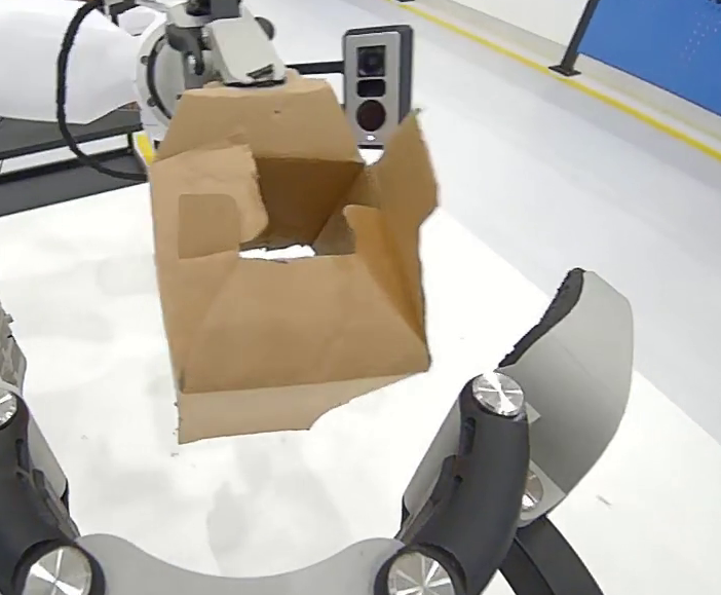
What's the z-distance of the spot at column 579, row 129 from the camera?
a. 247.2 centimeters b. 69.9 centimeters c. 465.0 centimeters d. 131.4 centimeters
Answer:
a
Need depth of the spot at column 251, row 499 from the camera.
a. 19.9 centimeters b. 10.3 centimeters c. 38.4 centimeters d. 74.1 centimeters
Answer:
c
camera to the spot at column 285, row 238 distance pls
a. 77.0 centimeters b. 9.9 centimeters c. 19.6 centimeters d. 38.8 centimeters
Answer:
c
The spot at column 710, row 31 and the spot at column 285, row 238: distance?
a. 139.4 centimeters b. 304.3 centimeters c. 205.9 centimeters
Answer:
b
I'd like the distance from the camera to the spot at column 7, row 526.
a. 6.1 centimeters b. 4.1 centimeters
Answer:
a
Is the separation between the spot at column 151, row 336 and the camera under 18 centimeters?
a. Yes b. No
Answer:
b
